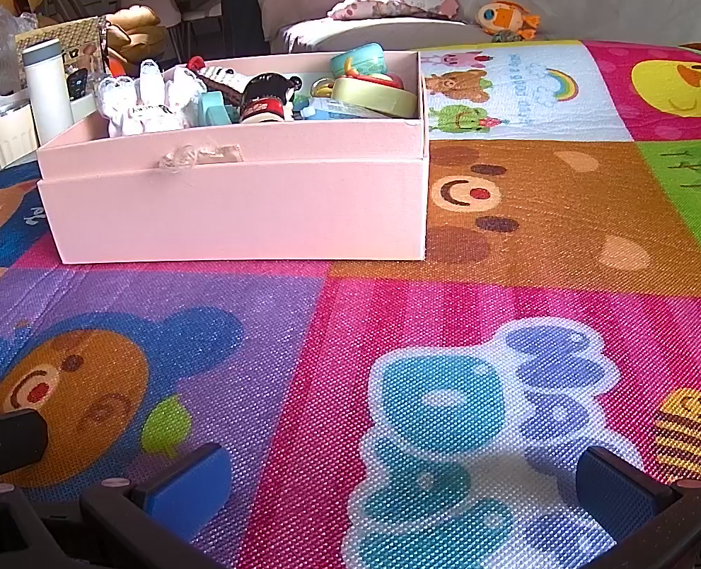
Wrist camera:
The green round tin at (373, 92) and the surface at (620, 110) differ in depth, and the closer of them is the green round tin at (373, 92).
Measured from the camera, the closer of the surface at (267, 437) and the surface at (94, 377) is the surface at (267, 437).
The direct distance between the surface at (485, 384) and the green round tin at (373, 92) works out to 199mm.
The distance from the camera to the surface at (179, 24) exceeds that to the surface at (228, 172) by 3177mm.
